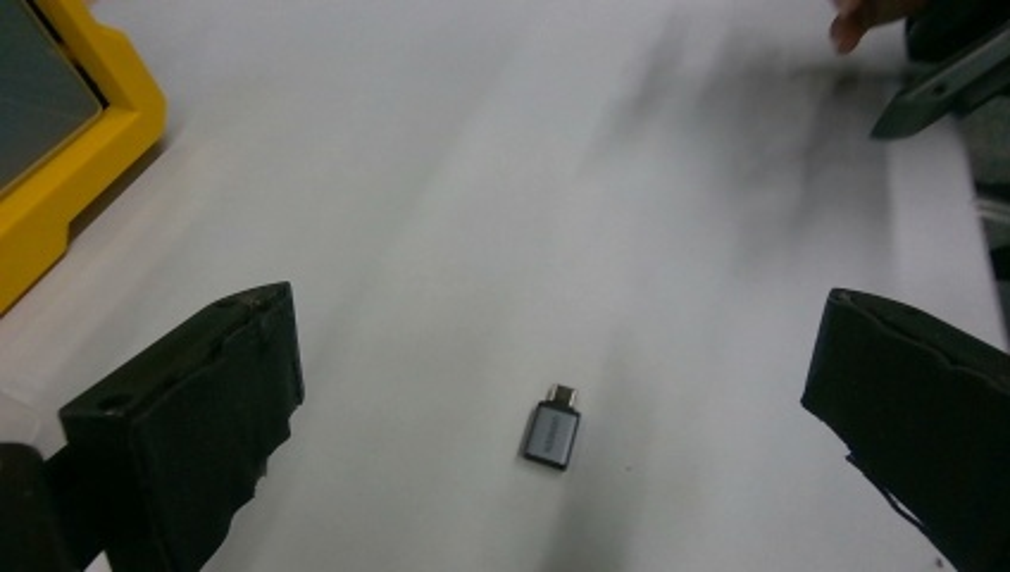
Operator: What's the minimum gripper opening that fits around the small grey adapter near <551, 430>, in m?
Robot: approximately 0.016 metres
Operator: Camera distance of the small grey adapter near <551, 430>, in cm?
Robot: approximately 16.3 centimetres
